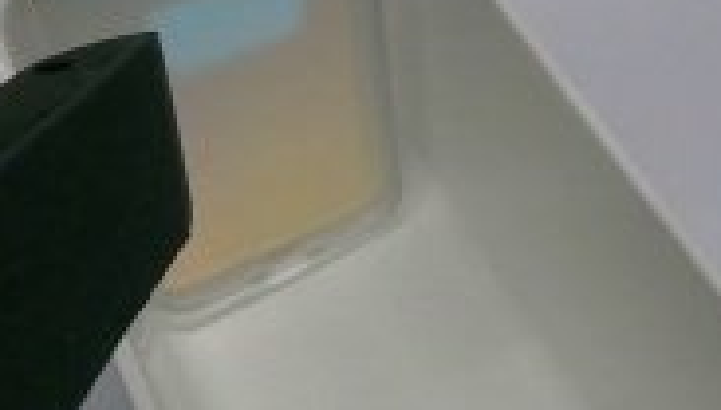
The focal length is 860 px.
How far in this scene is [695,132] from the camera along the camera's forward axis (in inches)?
10.85

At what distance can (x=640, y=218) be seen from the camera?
0.518 feet

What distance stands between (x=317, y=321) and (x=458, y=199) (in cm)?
5.2

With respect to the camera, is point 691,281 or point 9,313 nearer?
point 9,313

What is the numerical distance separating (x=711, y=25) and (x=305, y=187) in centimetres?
16.8

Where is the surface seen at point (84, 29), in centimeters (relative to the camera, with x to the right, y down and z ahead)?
(-5.7, -3.8, 19.6)

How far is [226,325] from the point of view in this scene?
0.808ft

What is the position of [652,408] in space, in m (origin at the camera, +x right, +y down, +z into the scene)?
(0.066, 0.046, 0.189)

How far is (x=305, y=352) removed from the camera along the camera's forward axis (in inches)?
9.49

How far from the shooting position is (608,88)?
286mm

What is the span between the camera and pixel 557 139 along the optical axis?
17.8cm

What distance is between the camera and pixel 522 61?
0.180 m

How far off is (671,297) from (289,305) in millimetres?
119

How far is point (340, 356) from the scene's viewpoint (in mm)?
240

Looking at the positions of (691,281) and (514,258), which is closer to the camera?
(691,281)

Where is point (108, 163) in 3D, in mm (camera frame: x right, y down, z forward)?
(-22, -4, 83)

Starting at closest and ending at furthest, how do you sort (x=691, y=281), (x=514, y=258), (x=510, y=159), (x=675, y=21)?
(x=691, y=281) → (x=510, y=159) → (x=514, y=258) → (x=675, y=21)

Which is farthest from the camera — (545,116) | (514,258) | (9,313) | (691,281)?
(514,258)

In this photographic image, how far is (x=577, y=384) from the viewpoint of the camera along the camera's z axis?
223 millimetres

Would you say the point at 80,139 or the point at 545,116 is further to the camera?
the point at 545,116

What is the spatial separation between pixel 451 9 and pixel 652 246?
79 mm

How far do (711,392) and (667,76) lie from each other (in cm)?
15.7

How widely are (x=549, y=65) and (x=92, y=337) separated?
11.6cm
